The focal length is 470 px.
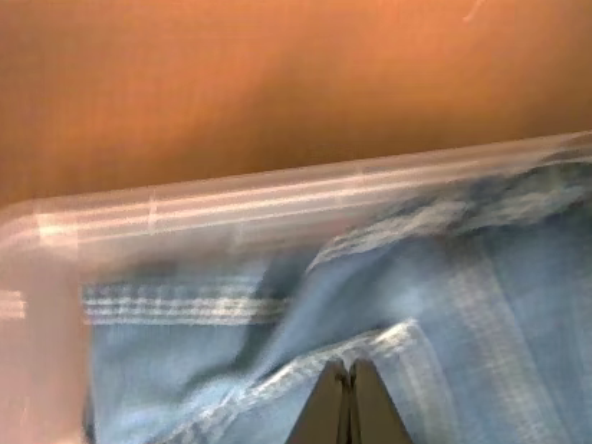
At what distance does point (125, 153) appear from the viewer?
1.013 ft

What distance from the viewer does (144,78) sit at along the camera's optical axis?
0.315 m

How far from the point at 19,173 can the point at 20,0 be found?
0.385 ft

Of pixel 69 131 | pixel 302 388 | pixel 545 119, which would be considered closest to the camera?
pixel 302 388

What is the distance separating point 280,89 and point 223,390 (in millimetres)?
185

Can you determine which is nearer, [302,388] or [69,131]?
[302,388]

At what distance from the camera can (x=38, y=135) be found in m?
0.315

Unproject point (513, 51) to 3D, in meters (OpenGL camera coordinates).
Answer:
(0.146, 0.115, -0.296)

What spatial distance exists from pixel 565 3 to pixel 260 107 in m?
0.220

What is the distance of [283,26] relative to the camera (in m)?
0.312

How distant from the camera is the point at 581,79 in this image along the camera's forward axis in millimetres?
289

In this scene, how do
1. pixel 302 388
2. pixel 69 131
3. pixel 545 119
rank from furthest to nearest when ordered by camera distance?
pixel 69 131 > pixel 545 119 > pixel 302 388

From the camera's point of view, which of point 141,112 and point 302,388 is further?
point 141,112

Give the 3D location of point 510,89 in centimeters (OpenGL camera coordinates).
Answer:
(14.2, 8.8, -29.2)

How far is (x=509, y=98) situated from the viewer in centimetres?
29.2

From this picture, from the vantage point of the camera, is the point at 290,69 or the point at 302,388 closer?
the point at 302,388

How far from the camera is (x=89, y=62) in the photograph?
12.58 inches

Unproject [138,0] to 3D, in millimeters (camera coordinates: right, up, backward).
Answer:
(-103, 147, -323)

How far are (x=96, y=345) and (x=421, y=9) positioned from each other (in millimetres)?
279

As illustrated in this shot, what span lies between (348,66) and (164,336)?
7.78 inches

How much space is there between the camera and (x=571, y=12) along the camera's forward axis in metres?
0.296

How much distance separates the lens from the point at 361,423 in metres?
0.068

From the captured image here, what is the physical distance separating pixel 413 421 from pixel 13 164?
282mm
